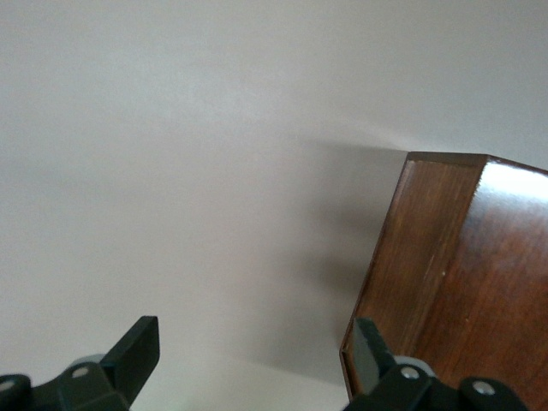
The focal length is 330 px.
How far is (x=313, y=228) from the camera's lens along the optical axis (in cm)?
52.3

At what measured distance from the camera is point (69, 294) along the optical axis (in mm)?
566

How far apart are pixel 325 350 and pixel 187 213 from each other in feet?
1.064

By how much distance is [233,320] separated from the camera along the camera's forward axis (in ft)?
1.834

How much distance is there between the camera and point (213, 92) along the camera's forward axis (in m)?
0.496

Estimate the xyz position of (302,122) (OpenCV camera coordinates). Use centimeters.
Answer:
(3.9, -12.9, 49.7)

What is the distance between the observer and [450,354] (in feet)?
1.053

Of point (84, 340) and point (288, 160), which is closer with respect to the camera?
point (288, 160)

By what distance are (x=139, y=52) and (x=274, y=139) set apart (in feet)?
0.786

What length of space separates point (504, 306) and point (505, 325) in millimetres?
19

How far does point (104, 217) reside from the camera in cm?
53.9

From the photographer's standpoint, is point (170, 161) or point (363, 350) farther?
point (170, 161)

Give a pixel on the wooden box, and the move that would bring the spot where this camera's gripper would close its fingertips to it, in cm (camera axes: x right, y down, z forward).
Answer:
[462,274], offset (18.3, -0.2, 14.2)

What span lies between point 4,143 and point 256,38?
431mm

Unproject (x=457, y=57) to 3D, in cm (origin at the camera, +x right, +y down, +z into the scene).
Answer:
(25.8, -21.6, 47.0)

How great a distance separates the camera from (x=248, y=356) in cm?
56.9

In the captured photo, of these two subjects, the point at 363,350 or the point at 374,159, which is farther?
the point at 374,159

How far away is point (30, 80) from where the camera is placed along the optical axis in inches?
19.92
